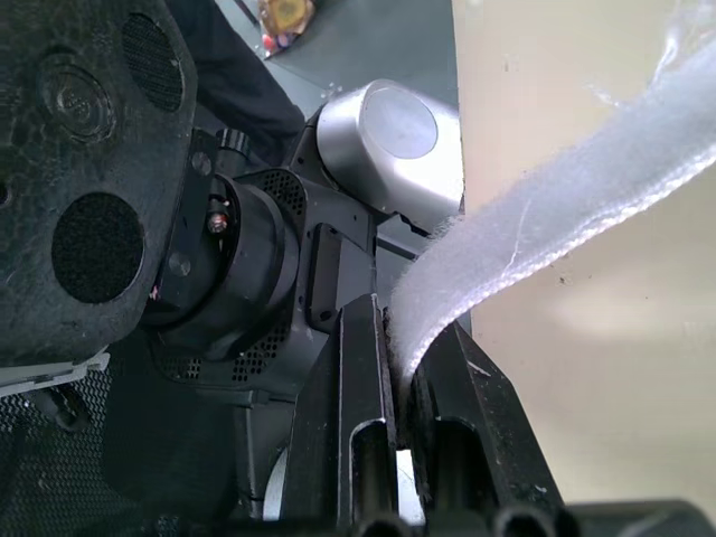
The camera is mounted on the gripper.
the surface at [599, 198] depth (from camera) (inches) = 2.4
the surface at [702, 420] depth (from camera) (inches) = 4.6
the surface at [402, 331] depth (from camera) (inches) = 3.0
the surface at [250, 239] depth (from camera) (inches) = 5.9
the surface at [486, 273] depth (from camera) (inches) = 2.7
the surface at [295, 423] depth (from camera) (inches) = 2.6
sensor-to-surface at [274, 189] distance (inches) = 7.7
